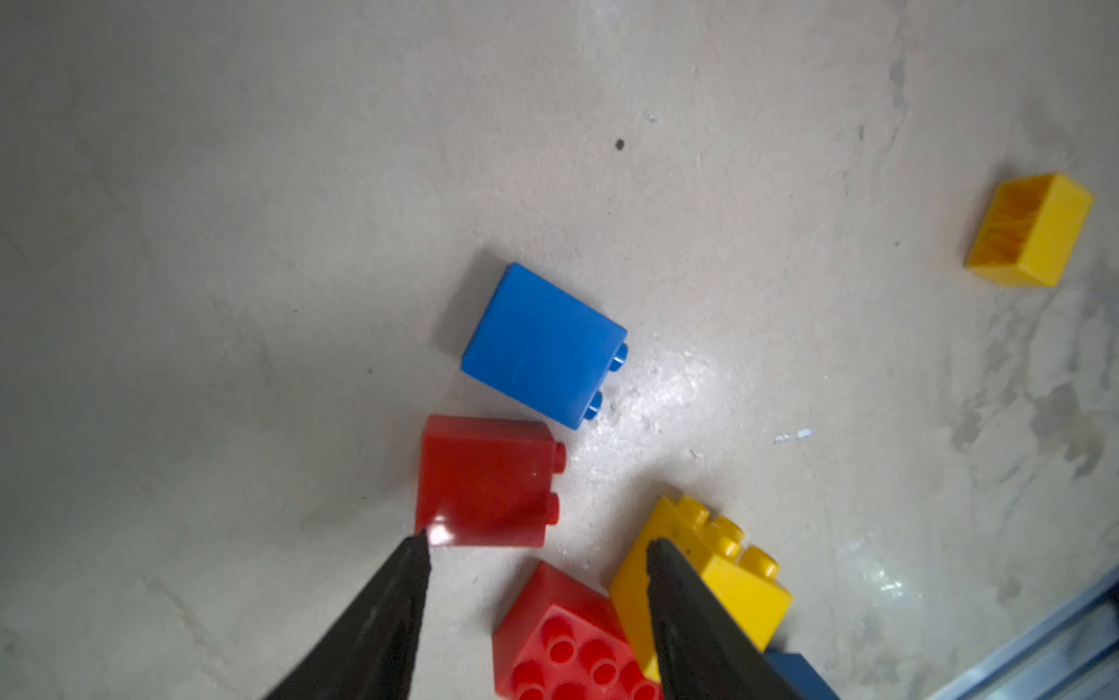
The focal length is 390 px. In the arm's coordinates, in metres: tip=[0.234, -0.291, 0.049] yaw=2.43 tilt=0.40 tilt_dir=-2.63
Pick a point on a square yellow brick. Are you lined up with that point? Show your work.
Square yellow brick: at (740, 574)
Spot straight below the gripper: (528, 518)
Offset right in the picture ≈ 0.058 m
Offset up in the picture ≈ -0.012 m
Picture right, in the arm's axes = (cos(yaw), sin(yaw)) = (cos(2.43), sin(2.43)) = (-0.757, 0.653)
Picture up, in the arm's axes = (-sin(yaw), cos(yaw)) = (-0.653, -0.757)
Move = offset right * picture right + offset up * picture up = 0.058 * (-0.757, 0.653) + (-0.012) * (-0.653, -0.757) = (-0.036, 0.047) m
Goal = tip + move = (0.234, -0.291) + (-0.036, 0.047) = (0.198, -0.244) m
Distance to move = sqrt((-0.036)^2 + 0.047^2) = 0.059 m
Lined up (within 0.02 m)? 0.059 >= 0.02, so no
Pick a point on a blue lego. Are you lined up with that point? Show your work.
Blue lego: at (545, 348)
Spot straight below the gripper: (528, 518)
Offset right in the picture ≈ 0.005 m
Offset up in the picture ≈ 0.046 m
Picture right, in the arm's axes = (cos(yaw), sin(yaw)) = (cos(2.43), sin(2.43)) = (-0.757, 0.653)
Picture up, in the arm's axes = (-sin(yaw), cos(yaw)) = (-0.653, -0.757)
Move = offset right * picture right + offset up * picture up = 0.005 * (-0.757, 0.653) + 0.046 * (-0.653, -0.757) = (-0.034, -0.032) m
Goal = tip + move = (0.234, -0.291) + (-0.034, -0.032) = (0.200, -0.323) m
Distance to move = sqrt((-0.034)^2 + (-0.032)^2) = 0.047 m
Lined up (within 0.02 m)? 0.047 >= 0.02, so no
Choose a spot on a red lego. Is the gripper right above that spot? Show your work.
Red lego: at (487, 501)
Spot straight below the gripper: (528, 518)
Offset right in the picture ≈ -0.012 m
Offset up in the picture ≈ 0.006 m
Picture right, in the arm's axes = (cos(yaw), sin(yaw)) = (cos(2.43), sin(2.43)) = (-0.757, 0.653)
Picture up, in the arm's axes = (-sin(yaw), cos(yaw)) = (-0.653, -0.757)
Move = offset right * picture right + offset up * picture up = -0.012 * (-0.757, 0.653) + 0.006 * (-0.653, -0.757) = (0.005, -0.012) m
Goal = tip + move = (0.234, -0.291) + (0.005, -0.012) = (0.239, -0.303) m
Distance to move = sqrt(0.005^2 + (-0.012)^2) = 0.013 m
Lined up (within 0.02 m)? 0.013 < 0.02, so yes
